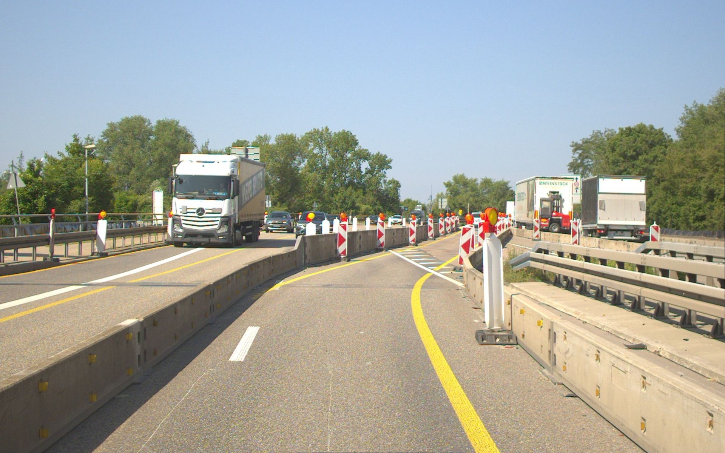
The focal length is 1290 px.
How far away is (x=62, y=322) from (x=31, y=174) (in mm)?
36192

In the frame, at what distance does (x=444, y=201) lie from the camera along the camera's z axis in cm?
7563

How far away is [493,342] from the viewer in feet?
48.0

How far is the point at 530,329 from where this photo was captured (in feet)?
46.5

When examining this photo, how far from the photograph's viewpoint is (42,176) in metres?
57.8

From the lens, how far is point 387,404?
10043 millimetres

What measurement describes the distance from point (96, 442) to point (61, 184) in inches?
2045

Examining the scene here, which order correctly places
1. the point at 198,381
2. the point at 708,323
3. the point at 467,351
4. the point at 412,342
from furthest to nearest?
the point at 708,323, the point at 412,342, the point at 467,351, the point at 198,381

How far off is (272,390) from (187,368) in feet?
5.62

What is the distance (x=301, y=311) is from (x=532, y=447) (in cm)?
1090

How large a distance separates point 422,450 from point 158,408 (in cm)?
249

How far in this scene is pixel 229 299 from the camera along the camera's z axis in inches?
722

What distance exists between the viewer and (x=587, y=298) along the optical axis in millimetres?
20833

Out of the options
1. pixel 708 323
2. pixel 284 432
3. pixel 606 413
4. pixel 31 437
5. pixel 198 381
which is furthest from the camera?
pixel 708 323

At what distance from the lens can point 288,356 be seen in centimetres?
1329

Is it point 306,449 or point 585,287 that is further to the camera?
point 585,287

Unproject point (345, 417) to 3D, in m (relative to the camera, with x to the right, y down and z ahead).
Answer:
(-0.11, 1.42, 9.49)

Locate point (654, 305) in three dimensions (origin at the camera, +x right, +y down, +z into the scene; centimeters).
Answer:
(421, 118, 1847)

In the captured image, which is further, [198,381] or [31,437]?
[198,381]

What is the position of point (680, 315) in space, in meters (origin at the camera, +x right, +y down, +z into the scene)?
(4.27, 1.23, 17.26)

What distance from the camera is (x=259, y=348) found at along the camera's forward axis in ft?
46.3

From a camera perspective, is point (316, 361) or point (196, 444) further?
point (316, 361)

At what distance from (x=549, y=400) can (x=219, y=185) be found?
46.2 metres
